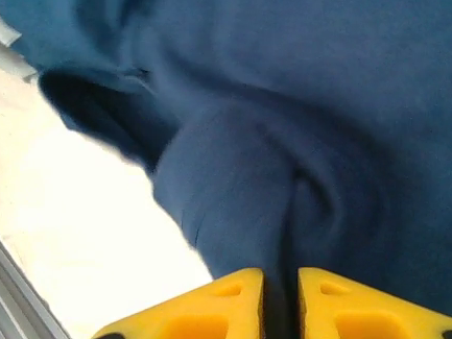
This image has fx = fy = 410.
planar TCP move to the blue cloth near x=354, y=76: 26 mm right, then 28 mm up
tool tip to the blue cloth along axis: 69 mm
